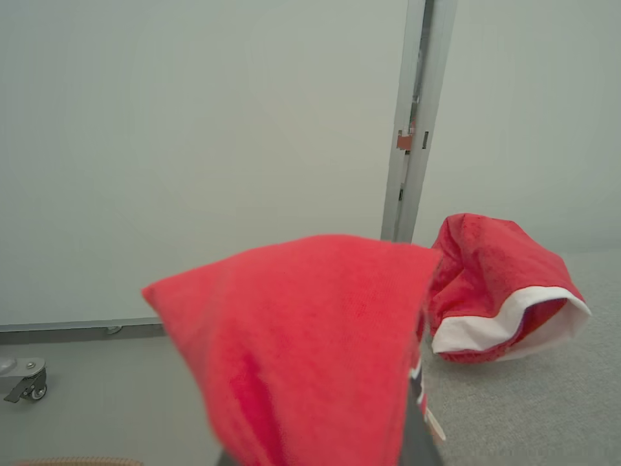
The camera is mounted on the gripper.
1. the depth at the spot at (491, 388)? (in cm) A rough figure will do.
27 cm
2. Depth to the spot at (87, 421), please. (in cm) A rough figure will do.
60 cm
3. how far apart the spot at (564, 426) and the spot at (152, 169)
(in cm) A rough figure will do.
67 cm
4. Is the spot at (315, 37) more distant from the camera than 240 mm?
yep
